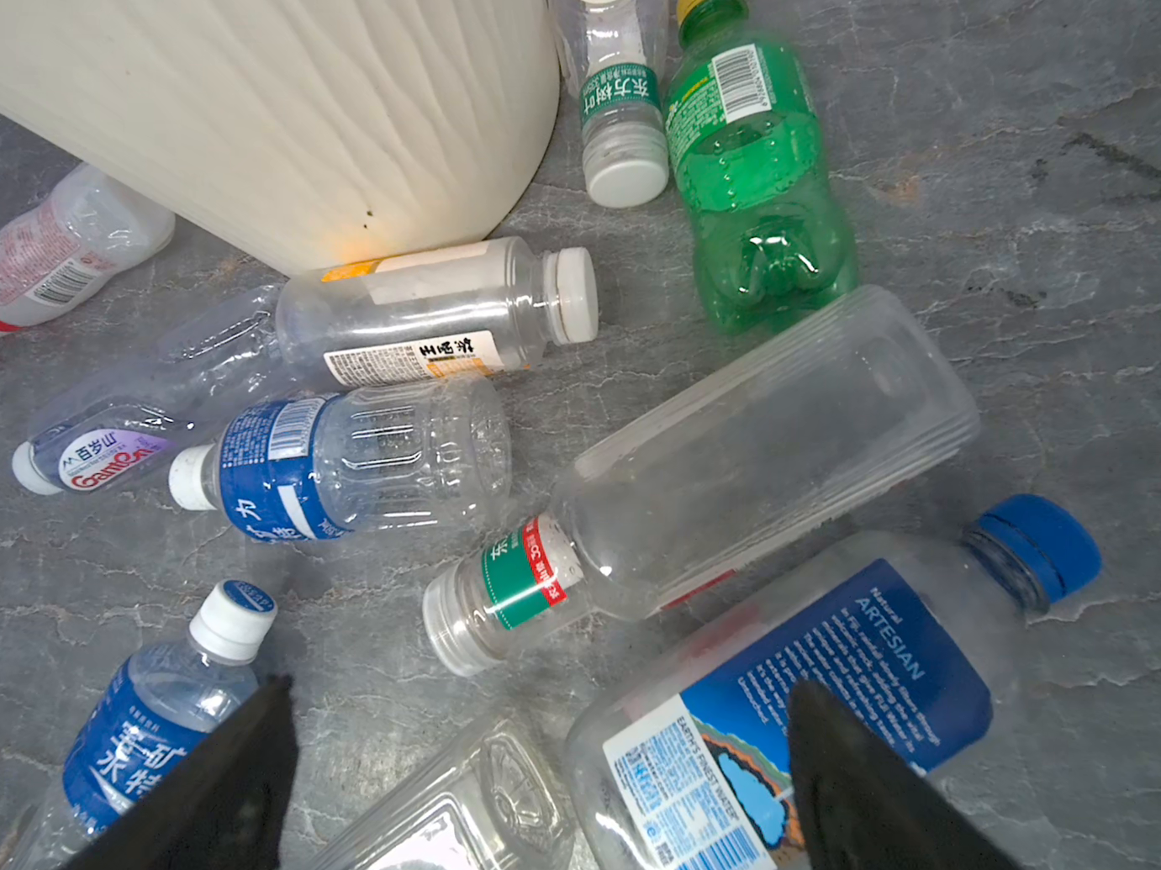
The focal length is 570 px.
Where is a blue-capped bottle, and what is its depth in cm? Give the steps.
Pixel: (897, 620)
Endpoints: (596, 856), (1080, 526)
Size in pixels = sqrt((1080 - 596)**2 + (856 - 526)**2) = 586 px
Physical size ~ 17.9 cm
Depth = focal length * physical size / size in pixels = 570 * 17.9 / 586 = 17.4 cm
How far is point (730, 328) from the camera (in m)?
0.238
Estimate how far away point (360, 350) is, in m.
0.259
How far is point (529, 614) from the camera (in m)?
0.215
